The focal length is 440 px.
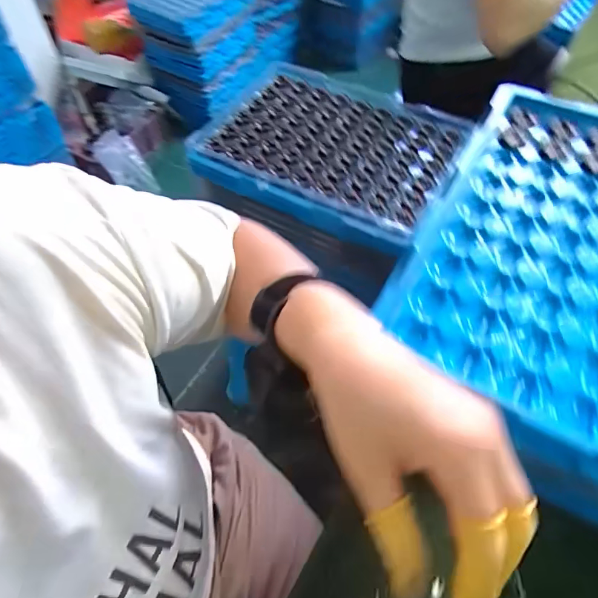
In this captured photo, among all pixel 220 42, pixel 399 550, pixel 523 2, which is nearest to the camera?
pixel 399 550

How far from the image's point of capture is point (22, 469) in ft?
0.635

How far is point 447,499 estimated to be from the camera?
0.605 ft

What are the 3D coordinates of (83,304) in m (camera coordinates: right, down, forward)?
(-0.105, 0.003, 0.213)

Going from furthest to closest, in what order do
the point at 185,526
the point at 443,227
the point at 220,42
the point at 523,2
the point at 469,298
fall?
the point at 220,42 → the point at 523,2 → the point at 443,227 → the point at 469,298 → the point at 185,526

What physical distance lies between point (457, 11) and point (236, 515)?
938 mm

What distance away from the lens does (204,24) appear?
64.40 inches

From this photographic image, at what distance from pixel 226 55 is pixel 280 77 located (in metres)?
1.074

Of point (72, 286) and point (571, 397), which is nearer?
point (72, 286)

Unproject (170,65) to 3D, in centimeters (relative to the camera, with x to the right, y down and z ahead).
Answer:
(-49.0, -89.0, 166.2)

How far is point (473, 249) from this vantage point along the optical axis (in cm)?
37.6

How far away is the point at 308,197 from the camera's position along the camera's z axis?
1.981ft

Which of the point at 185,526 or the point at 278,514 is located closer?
the point at 185,526

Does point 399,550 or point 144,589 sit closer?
point 399,550

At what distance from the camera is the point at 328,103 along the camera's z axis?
0.721 metres

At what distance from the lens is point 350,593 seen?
0.314 m

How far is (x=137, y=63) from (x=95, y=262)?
1805mm

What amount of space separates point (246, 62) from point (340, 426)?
180.3 cm

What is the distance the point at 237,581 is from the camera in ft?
1.508

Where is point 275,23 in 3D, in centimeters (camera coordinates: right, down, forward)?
(-10.0, -118.1, 187.1)

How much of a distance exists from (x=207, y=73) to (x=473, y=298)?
1643 mm

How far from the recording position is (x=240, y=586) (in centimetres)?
46.0

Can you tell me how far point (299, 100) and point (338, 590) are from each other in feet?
2.227
